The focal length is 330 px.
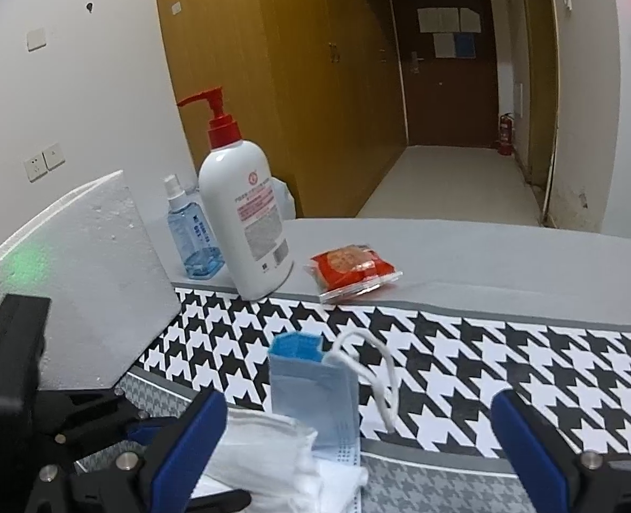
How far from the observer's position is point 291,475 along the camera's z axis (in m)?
0.133

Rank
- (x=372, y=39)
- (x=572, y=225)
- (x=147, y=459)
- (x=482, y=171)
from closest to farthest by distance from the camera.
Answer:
(x=147, y=459), (x=572, y=225), (x=372, y=39), (x=482, y=171)

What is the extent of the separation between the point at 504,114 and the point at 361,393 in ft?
11.860

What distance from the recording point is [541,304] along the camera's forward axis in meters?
0.222

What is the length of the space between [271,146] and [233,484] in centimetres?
137.4

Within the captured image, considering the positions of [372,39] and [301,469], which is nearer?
[301,469]

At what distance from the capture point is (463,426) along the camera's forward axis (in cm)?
15.8

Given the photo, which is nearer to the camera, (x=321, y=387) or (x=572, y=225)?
(x=321, y=387)

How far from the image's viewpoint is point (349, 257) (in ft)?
0.962

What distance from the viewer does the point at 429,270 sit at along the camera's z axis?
29.2 cm

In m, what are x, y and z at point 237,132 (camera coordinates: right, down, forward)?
(-0.067, -0.105, 0.257)

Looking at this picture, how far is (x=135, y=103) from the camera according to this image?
1206 millimetres

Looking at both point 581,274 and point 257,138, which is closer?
point 581,274

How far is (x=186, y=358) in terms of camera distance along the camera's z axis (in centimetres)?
26.4

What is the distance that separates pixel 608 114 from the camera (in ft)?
2.293

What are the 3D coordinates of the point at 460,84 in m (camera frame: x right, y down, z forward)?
(1.438, -1.870, 2.872)

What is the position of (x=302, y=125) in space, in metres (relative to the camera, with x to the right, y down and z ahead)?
(-0.071, -0.610, 1.446)

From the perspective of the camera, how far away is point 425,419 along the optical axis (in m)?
0.170

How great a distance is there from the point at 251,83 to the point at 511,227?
1.248 meters

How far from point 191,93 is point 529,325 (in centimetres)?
162.4

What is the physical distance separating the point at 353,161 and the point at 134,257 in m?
1.924

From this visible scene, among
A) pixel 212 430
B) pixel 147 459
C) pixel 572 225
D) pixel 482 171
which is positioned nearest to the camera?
pixel 147 459

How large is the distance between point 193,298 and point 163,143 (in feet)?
4.452
